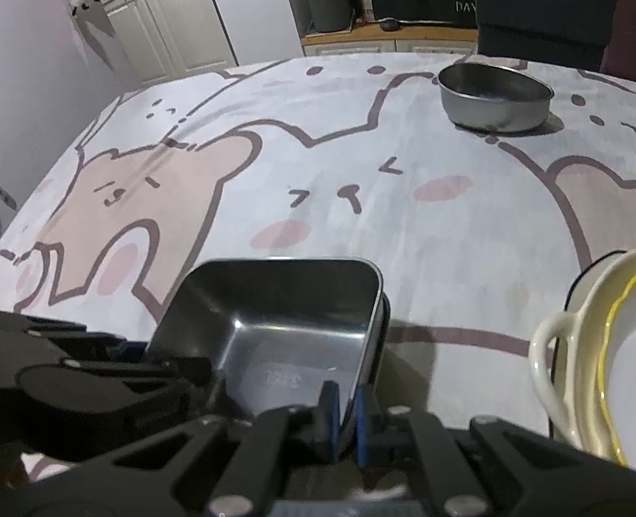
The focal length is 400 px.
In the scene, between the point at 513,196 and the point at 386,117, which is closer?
the point at 513,196

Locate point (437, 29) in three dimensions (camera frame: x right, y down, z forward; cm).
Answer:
(58.8, -120.8, 175.0)

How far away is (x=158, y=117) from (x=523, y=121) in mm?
508

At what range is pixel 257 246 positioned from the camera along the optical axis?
1.079 feet

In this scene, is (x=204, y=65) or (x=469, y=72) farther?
(x=204, y=65)

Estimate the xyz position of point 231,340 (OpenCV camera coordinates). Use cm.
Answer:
(-5.6, 5.2, 24.8)

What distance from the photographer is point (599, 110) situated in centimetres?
35.4

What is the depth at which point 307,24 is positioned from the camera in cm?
198.4

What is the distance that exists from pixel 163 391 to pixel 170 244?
0.233m

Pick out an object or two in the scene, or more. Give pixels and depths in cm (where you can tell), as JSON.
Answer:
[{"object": "empty steel bowl", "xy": [495, 97]}, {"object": "cream dish", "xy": [569, 360], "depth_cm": 15.7}, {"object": "dark blue chair", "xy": [545, 9], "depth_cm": 77.8}]

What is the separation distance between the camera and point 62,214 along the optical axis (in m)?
0.466

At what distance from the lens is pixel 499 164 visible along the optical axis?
32.8cm

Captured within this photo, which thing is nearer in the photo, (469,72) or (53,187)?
(469,72)

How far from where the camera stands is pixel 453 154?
34.7 centimetres

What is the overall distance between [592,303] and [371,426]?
14.5 cm

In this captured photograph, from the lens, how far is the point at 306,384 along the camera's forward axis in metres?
0.215

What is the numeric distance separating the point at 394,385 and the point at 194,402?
0.391ft

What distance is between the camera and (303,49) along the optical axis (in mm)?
2028
